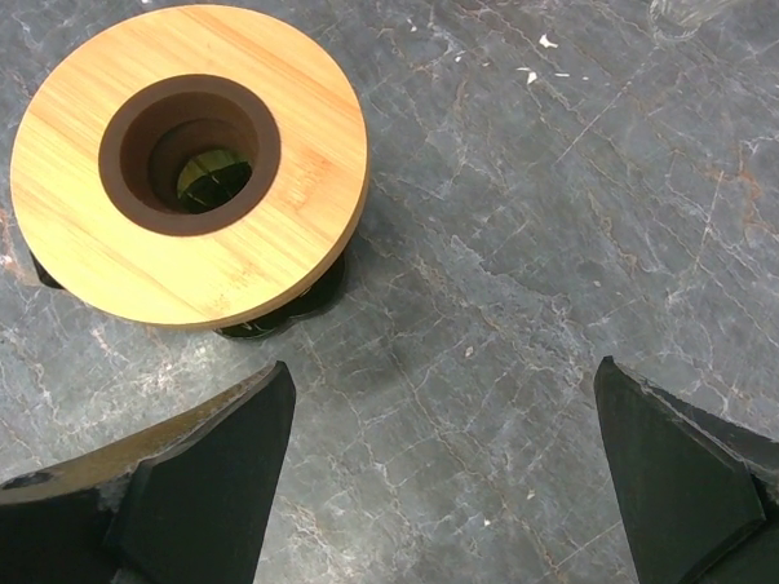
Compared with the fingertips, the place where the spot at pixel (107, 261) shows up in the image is higher.
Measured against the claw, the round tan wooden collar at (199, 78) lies left.
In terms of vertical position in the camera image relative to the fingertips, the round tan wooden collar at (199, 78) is further up.
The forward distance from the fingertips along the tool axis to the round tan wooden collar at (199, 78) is 10.5 centimetres.
